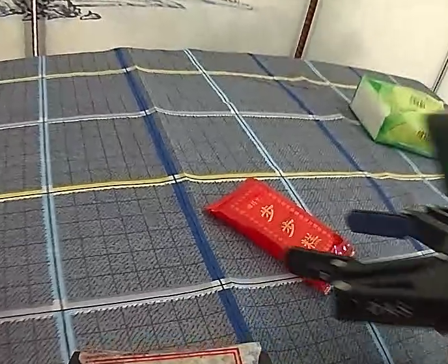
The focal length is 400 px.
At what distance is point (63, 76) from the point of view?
1.474ft

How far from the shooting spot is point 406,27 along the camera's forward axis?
82.6cm

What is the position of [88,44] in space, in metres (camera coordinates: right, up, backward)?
(-0.217, 0.242, -0.625)

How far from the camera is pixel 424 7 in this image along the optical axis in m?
0.80

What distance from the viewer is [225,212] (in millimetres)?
301

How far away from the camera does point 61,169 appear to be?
1.034ft

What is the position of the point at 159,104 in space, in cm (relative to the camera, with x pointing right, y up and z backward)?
(-6.8, 8.5, -42.6)

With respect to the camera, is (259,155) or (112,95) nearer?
(259,155)

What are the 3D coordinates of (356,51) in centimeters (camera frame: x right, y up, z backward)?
(29.5, 29.4, -82.1)

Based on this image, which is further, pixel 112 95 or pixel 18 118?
pixel 112 95

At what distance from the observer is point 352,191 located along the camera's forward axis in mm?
382

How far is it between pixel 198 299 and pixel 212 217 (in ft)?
0.25

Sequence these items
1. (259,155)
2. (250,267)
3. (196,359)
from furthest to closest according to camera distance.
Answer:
(259,155)
(250,267)
(196,359)

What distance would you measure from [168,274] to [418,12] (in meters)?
0.88

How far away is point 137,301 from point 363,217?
7.14 inches

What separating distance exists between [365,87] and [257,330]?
0.39 meters

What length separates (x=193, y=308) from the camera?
0.24 m

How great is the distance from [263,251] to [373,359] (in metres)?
0.11

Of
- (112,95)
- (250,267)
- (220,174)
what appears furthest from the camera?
(112,95)

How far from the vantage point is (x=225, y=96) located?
1.556ft

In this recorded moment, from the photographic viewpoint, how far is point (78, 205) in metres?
0.29

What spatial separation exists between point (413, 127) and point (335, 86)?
168 mm
